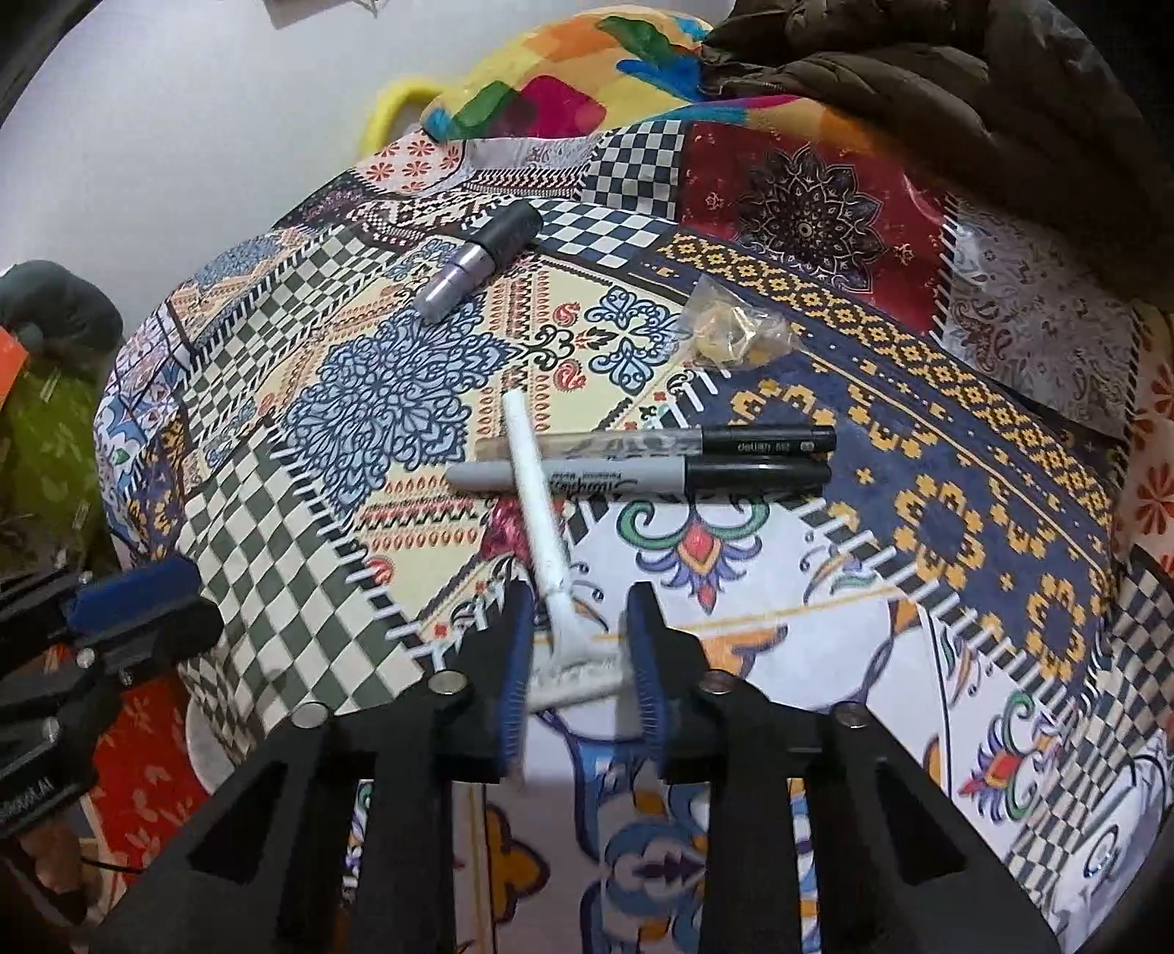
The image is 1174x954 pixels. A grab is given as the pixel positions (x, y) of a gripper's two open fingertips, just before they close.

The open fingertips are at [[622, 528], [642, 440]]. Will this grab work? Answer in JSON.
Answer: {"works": true}

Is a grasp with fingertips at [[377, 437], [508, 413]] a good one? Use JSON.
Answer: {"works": false, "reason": "finger_hits_object"}

